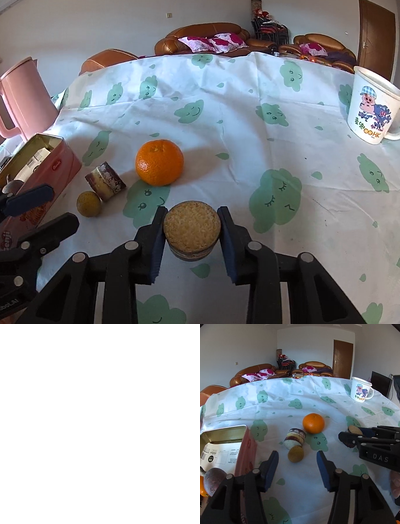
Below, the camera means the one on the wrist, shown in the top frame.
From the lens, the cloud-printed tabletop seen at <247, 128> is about 0.210 m away.
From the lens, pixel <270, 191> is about 0.140 m away.
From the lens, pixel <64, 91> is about 0.410 m away.
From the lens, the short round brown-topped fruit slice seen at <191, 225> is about 0.097 m away.
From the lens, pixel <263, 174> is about 0.156 m away.
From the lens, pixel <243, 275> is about 0.060 m away.
